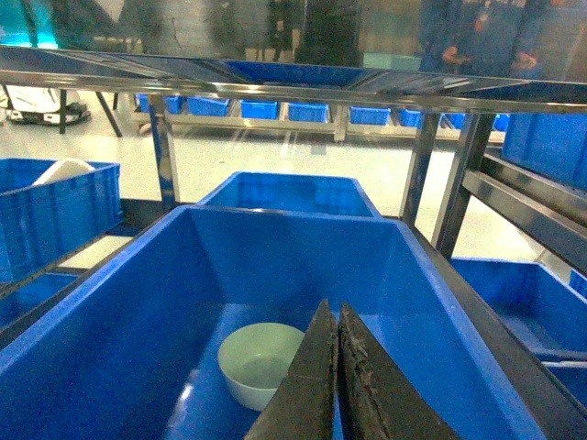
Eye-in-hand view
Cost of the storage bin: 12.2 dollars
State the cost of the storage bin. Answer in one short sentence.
The storage bin costs 12.2 dollars.
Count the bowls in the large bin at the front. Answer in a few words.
one bowl
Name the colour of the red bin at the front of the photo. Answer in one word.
Blue
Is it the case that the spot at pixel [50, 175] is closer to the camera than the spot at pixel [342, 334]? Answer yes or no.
No
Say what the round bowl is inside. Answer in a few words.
a blue bin
